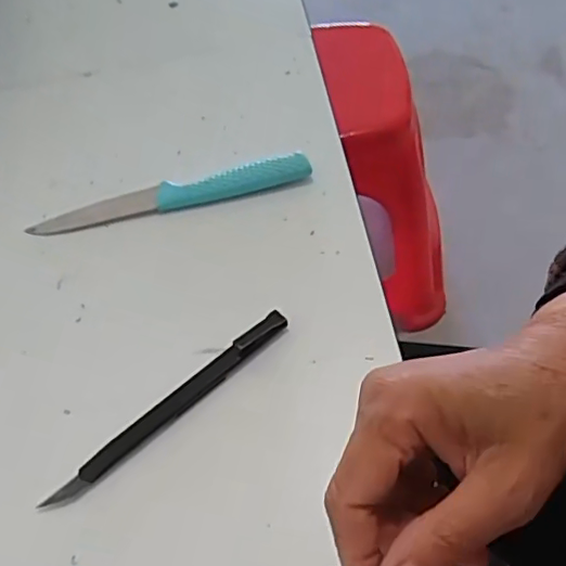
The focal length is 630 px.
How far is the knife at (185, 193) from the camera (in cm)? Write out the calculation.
Edges: (26, 229), (311, 166)
Real size parallel to the image plane ≈ 19.0 cm
Size in the image = √((311 − 26)² + (229 − 166)²) = 292 px
Distance from the camera = focal length × real size / size in the image = 630 × 19.0 / 292 = 41.0 cm
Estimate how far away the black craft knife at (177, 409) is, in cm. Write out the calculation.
Edges: (48, 505), (283, 315)
Real size parallel to the image plane ≈ 15.8 cm
Size in the image = √((283 − 48)² + (505 − 315)²) = 302 px
Distance from the camera = focal length × real size / size in the image = 630 × 15.8 / 302 = 33.0 cm
